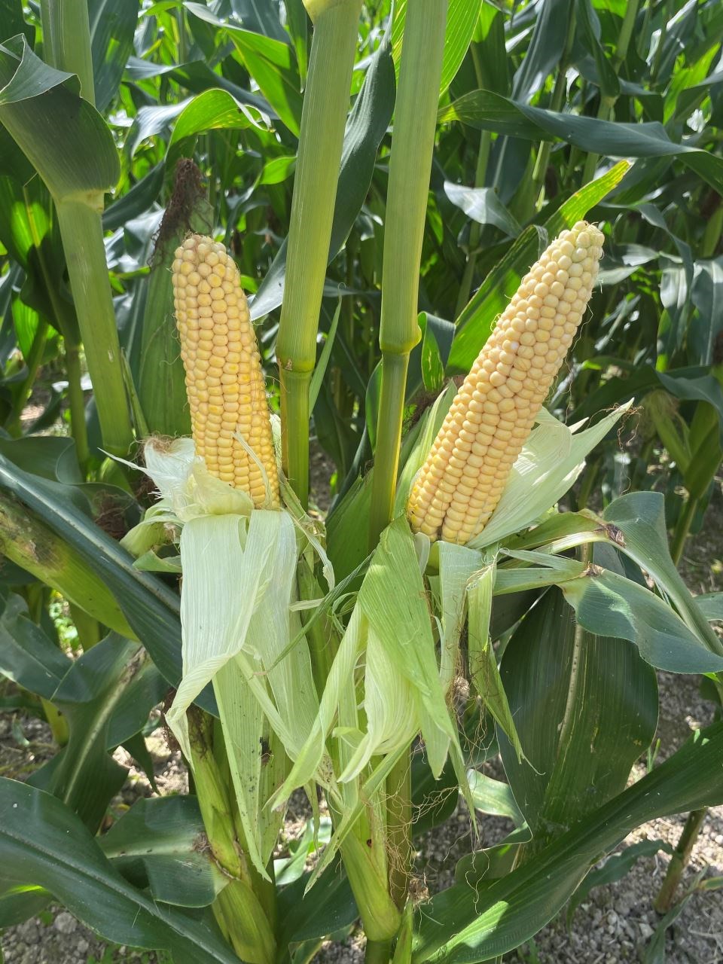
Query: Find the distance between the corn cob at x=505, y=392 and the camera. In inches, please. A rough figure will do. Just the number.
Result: 20
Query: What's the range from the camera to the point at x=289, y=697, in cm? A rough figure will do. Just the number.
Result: 55
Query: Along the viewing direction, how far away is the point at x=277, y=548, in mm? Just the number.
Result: 552
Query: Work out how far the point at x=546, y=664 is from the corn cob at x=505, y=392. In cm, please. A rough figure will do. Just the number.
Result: 23
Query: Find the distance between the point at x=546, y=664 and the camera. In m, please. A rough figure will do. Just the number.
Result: 0.66
